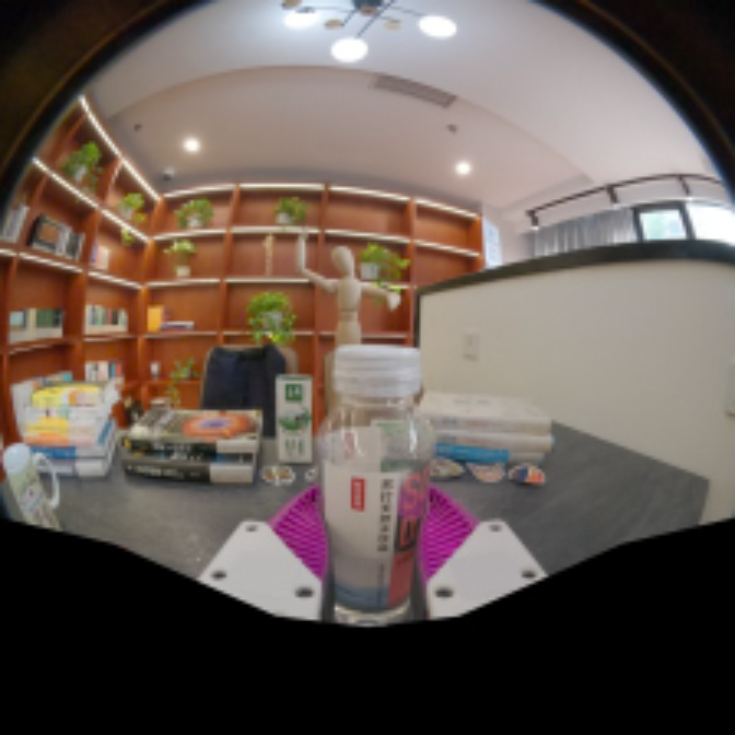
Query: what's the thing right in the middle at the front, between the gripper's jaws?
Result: bottle
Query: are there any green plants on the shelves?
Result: yes, there are several potted green plants on the shelves.
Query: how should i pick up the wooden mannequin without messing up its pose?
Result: hold it gently around the torso or base and keep off the jointed arms.
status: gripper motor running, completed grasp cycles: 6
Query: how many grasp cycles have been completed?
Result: 6 grasp cycles
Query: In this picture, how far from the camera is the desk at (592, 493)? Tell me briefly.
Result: Close to 0.28 m.
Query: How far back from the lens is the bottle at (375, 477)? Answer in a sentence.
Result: The depth is 0.10 m.
